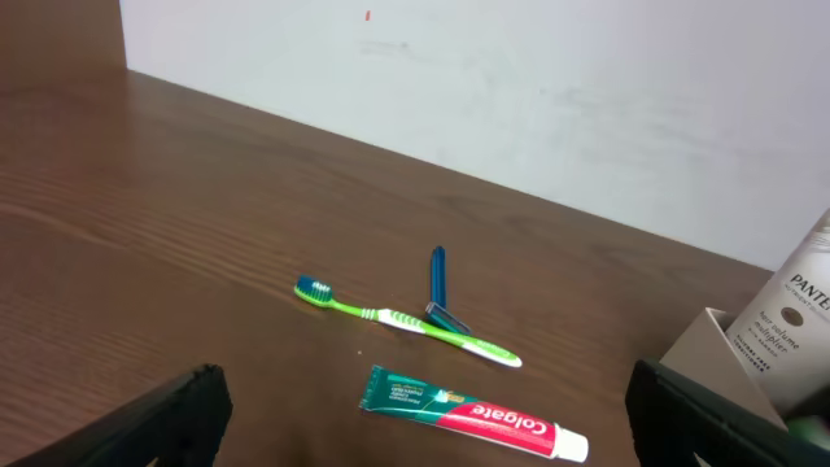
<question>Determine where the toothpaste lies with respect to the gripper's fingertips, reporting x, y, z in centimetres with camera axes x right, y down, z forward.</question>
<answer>(-1.1, 6.9, 17.3)</answer>
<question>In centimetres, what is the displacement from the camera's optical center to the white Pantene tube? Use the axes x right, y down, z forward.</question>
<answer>(21.1, 5.6, 24.3)</answer>
